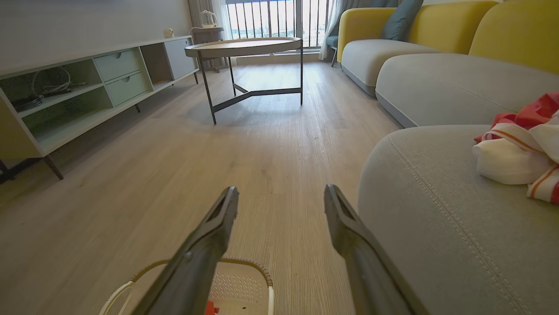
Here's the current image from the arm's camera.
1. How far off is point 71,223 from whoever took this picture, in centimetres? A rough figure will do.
80 cm.
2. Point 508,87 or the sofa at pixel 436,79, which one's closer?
Point 508,87.
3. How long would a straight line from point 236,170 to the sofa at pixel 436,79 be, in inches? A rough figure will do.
38 in.
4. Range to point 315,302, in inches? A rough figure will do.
20 in.
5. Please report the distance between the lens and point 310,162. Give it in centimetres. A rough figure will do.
102 cm.
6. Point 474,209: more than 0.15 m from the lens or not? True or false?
True.
